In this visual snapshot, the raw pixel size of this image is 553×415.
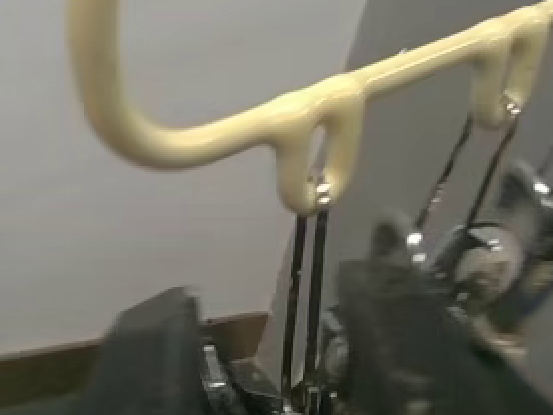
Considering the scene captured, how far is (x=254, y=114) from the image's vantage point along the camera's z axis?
0.285 feet

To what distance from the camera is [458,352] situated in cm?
8.7

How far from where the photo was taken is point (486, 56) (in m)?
0.136

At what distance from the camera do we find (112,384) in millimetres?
83

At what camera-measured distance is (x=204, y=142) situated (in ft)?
0.417

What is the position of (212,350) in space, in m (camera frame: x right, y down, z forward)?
(-0.008, 0.019, 0.103)

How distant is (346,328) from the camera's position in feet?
0.308

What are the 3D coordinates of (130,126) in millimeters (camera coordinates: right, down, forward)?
(-23, -13, 122)

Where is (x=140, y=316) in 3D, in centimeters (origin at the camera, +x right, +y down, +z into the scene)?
(-1.8, 1.5, 10.4)

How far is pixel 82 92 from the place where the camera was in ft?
0.392

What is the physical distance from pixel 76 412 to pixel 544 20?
0.336 feet

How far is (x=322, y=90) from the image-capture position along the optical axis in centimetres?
9.0

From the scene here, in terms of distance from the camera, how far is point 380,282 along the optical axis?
103 mm
